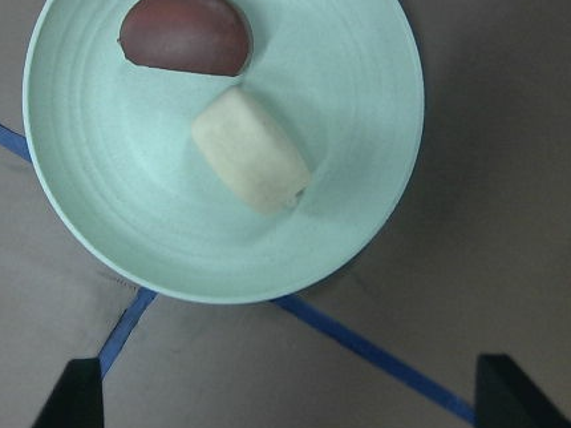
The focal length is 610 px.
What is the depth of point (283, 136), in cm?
31.0
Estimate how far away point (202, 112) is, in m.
0.311
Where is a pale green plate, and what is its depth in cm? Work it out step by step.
Pixel: (129, 182)
Opposite edges: (24, 99), (422, 99)
Apparent span = 422 - 24 = 398 px
Actual span: about 19.8 cm
Distance from the camera = focal length * actual span / apparent span = 610 * 19.8 / 398 = 30.3 cm
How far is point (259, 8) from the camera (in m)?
0.318
